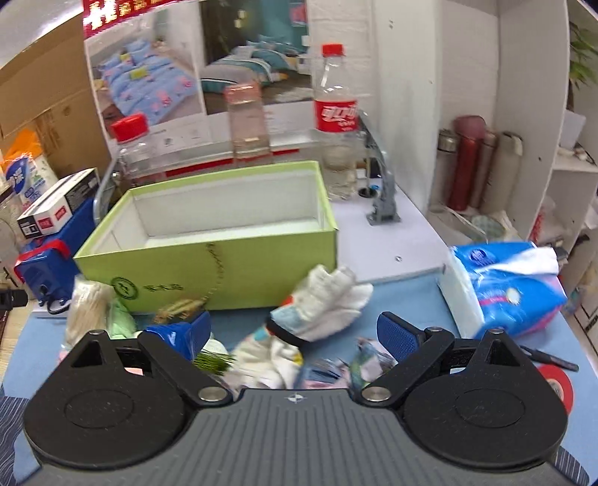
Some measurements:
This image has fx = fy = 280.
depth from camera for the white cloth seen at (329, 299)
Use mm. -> Looks like 229 millimeters.
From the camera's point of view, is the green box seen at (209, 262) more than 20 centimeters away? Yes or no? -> Yes
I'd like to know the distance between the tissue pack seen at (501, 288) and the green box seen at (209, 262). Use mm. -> Close to 275 millimeters.
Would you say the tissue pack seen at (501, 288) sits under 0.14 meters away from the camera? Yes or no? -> No
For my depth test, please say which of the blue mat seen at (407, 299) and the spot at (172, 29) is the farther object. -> The spot at (172, 29) is the farther one.
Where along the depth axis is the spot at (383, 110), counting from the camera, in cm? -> Roughly 45.9 centimeters.
